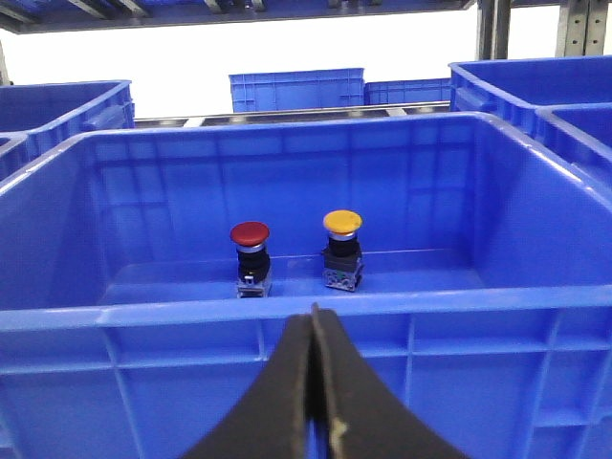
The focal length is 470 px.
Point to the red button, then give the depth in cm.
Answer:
[251, 236], 45.8 cm

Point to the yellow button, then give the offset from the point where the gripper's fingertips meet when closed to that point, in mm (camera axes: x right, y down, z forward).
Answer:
(343, 223), offset (37, -27, 350)

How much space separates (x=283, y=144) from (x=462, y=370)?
0.32 m

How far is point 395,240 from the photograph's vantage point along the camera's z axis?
0.55 metres

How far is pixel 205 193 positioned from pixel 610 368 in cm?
40.1

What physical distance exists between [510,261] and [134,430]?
334 mm

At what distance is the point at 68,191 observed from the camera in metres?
0.45

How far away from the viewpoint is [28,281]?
0.38 metres

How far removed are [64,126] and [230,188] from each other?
0.22m

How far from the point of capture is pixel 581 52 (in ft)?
4.25

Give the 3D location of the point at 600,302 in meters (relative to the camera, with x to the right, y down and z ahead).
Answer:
(0.127, 0.036, 0.204)

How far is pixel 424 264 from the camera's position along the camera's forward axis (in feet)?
1.74

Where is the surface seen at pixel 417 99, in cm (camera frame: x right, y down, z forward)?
(46.2, -47.9, 190.9)

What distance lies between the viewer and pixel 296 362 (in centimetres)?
8.8

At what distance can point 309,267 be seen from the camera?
1.764 feet

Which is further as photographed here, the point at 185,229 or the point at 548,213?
the point at 185,229

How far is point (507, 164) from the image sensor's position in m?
0.42

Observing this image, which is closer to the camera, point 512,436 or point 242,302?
point 242,302

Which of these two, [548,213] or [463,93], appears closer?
[548,213]
